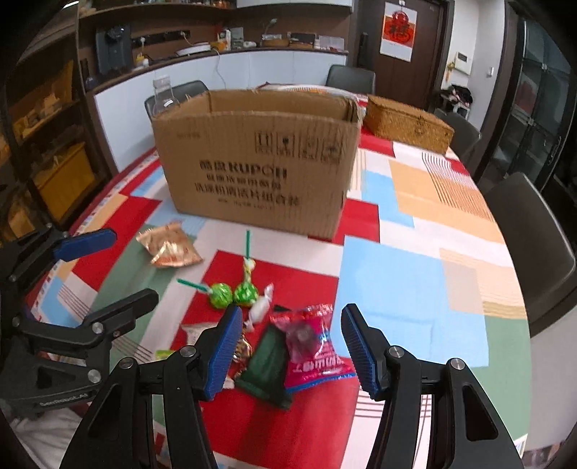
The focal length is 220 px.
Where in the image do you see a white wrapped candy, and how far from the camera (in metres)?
(261,307), 0.204 metres

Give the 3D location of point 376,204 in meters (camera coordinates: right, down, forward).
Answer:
(0.135, -0.070, 0.332)

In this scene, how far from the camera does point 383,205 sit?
33.3cm

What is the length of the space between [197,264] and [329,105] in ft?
0.911

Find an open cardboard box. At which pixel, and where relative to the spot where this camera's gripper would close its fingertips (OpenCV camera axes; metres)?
(260, 162), offset (-0.033, -0.122, 0.080)

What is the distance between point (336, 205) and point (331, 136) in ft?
0.253

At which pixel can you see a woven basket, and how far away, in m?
(408, 121), 0.464 m

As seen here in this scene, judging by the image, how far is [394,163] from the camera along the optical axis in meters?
0.428

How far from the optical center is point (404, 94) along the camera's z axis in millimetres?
1733

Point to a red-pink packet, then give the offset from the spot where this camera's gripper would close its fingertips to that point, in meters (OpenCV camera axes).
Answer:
[314,343], offset (0.016, 0.037, 0.032)

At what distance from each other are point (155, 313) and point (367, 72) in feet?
6.285

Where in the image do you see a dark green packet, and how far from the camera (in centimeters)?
(269, 364), 17.7 centimeters

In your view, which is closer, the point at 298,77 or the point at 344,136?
the point at 344,136

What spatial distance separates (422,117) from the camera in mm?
444

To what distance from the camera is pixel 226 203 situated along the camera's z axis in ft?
0.868

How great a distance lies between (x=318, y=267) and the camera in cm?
25.4

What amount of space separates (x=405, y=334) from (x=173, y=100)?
0.570 metres

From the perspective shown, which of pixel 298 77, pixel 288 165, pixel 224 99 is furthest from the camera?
pixel 298 77

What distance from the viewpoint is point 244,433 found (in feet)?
0.460

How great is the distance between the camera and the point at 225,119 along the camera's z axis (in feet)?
0.584

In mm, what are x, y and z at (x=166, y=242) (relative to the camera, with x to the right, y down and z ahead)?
(-140, -7, 220)

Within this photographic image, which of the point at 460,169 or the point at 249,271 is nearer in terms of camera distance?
the point at 249,271

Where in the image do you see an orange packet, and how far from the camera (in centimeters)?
[170, 245], 22.3 centimeters
